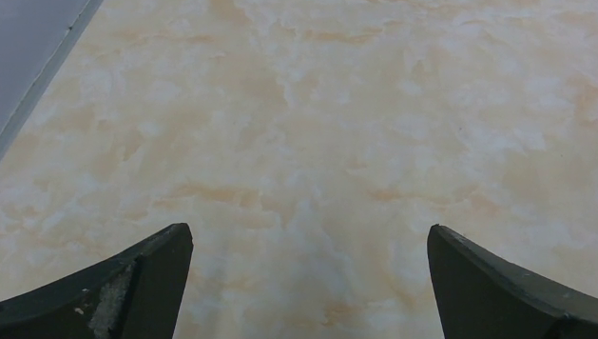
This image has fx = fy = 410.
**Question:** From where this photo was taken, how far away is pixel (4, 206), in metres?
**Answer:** About 0.248 m.

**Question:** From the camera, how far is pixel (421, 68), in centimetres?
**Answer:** About 28.8 cm.

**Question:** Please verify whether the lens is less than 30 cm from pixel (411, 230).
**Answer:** Yes.

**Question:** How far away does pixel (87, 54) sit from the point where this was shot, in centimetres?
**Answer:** About 31.3 cm.

